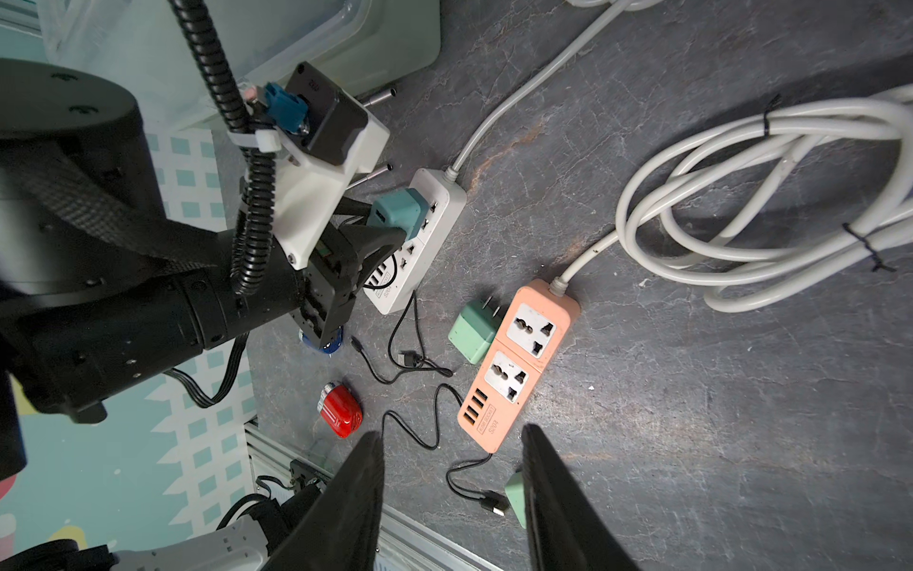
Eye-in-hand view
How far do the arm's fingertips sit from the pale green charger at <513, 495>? ~10.3 in.
